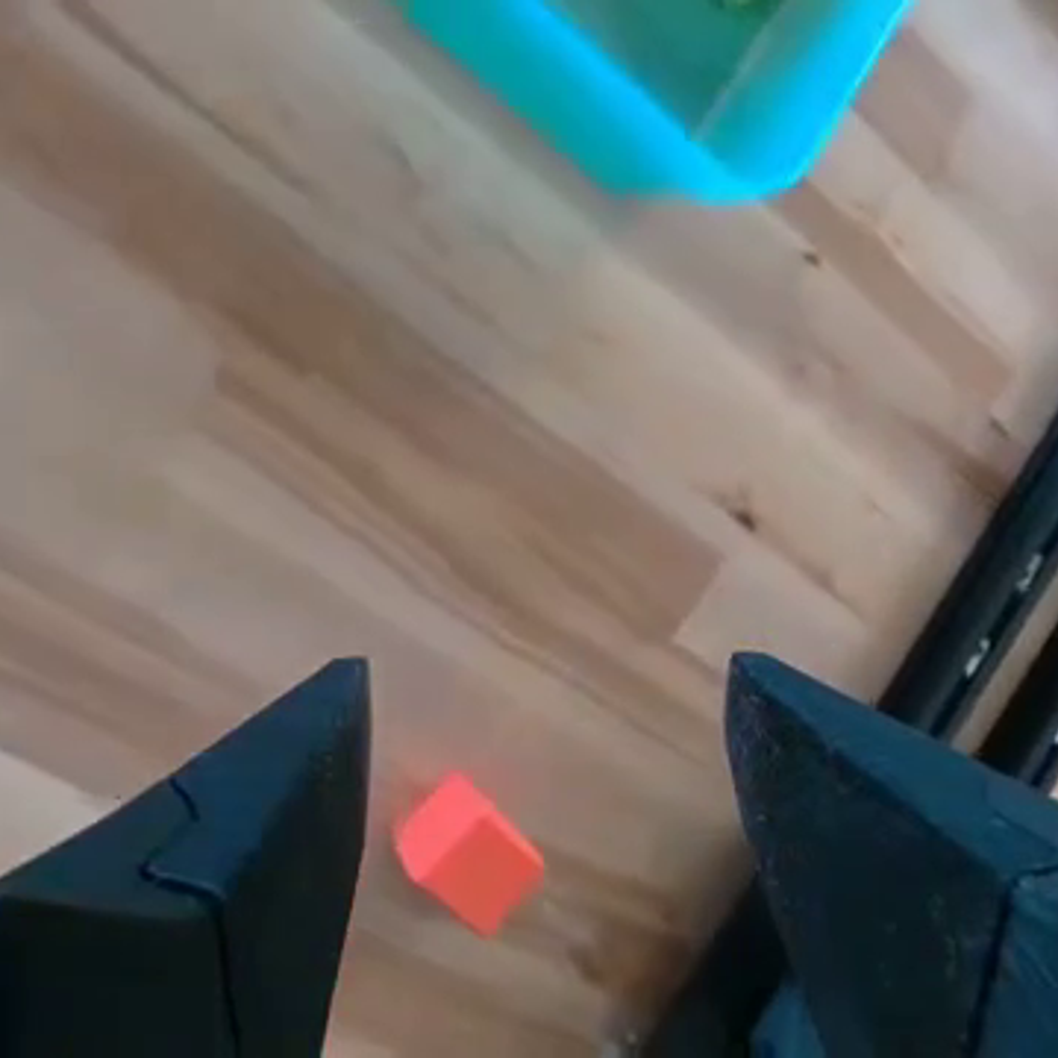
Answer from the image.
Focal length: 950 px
Give me the width of the red-orange block at pixel (471, 862), please.
about 0.041 metres

What is the direct line distance between the red-orange block at pixel (471, 862) and the teal bin at pixel (689, 92)?
about 0.247 metres

Camera distance of the red-orange block at pixel (471, 862)?
about 0.283 metres

